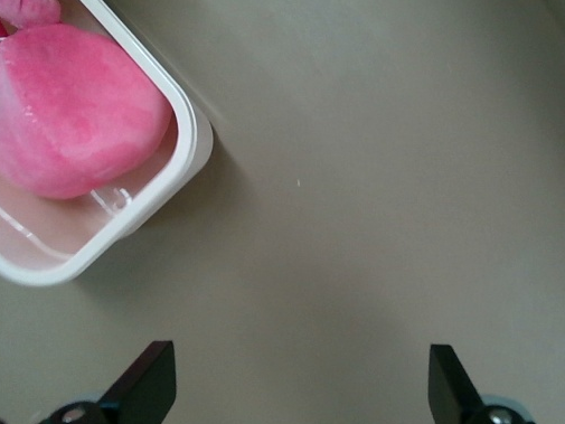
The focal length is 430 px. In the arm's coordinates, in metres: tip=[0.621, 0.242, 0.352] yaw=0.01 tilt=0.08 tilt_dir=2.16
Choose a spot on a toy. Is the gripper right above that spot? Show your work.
Toy: pixel (64, 118)
Where the gripper would land: (337, 234)
Error right in the image ≈ -0.240 m
Error up in the image ≈ 0.124 m
Image right, in the arm's axes = (cos(yaw), sin(yaw)) = (cos(0.01), sin(0.01)) = (1.000, 0.010)
Image up, in the arm's axes = (-sin(yaw), cos(yaw)) = (-0.010, 1.000)
Move = error right × image right + error up × image up = -0.240 × (1.000, 0.010) + 0.124 × (-0.010, 1.000) = (-0.241, 0.122) m
New position = tip + move = (0.621, 0.242) + (-0.241, 0.122) = (0.380, 0.364) m
Length of the move = √((-0.241)² + 0.122²) = 0.270 m
Lined up (within 0.02 m)? 0.270 ≥ 0.02, so no
